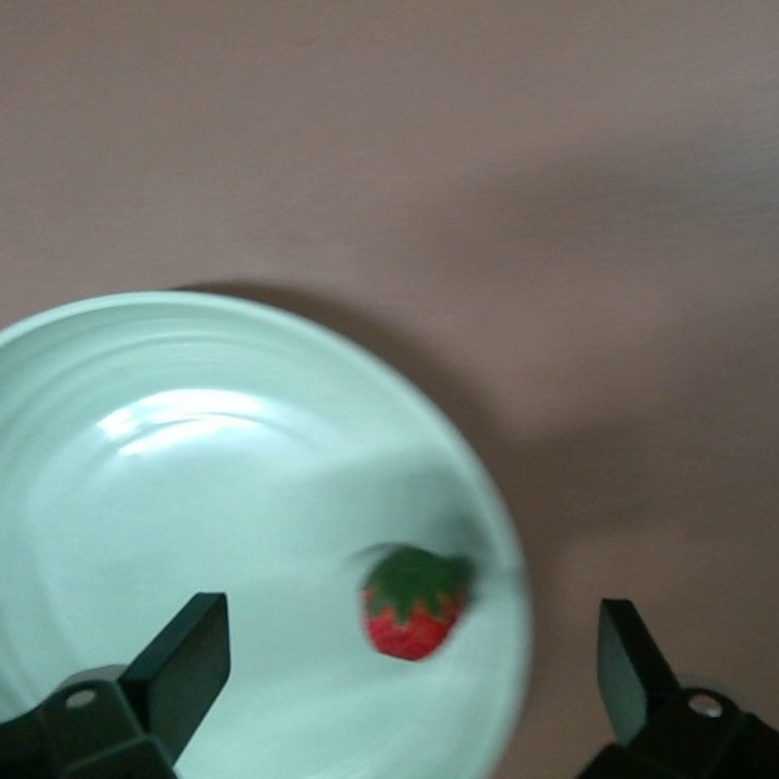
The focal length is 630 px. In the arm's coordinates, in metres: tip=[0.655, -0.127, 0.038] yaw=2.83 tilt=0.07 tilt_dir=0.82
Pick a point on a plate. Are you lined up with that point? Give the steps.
Plate: at (127, 487)
Where the gripper would land: (419, 608)
Error right in the picture ≈ -0.095 m
Error up in the picture ≈ 0.029 m
Picture right, in the arm's axes = (cos(yaw), sin(yaw)) = (cos(2.83), sin(2.83)) = (-0.952, 0.307)
Picture up, in the arm's axes = (-sin(yaw), cos(yaw)) = (-0.307, -0.952)
Move = error right × picture right + error up × picture up = -0.095 × (-0.952, 0.307) + 0.029 × (-0.307, -0.952) = (0.082, -0.057) m
New position = tip + move = (0.655, -0.127) + (0.082, -0.057) = (0.737, -0.184) m
Length of the move = √(0.082² + (-0.057)²) = 0.100 m
Lined up (within 0.02 m)? 0.100 ≥ 0.02, so no
